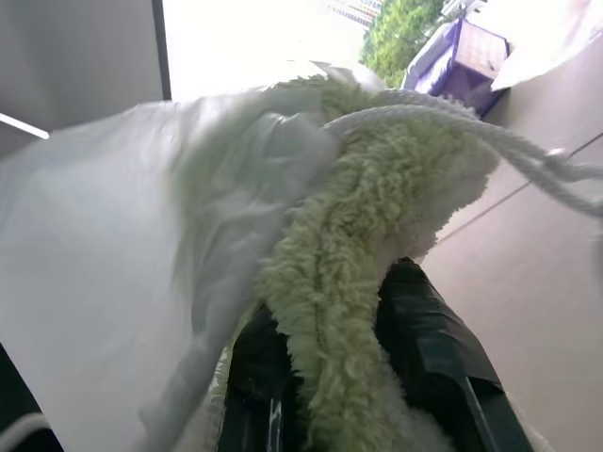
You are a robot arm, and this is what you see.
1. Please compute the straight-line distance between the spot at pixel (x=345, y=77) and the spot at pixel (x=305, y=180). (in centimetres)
Approximately 3.6 centimetres.
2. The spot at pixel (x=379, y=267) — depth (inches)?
Approximately 2.6 inches.
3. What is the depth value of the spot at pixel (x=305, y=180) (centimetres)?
Approximately 7.4 centimetres.
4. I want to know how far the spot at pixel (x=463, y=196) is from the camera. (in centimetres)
Approximately 7.5 centimetres.
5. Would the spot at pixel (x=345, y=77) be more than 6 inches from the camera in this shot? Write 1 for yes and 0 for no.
0
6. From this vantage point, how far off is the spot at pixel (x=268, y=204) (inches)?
Approximately 3.1 inches.
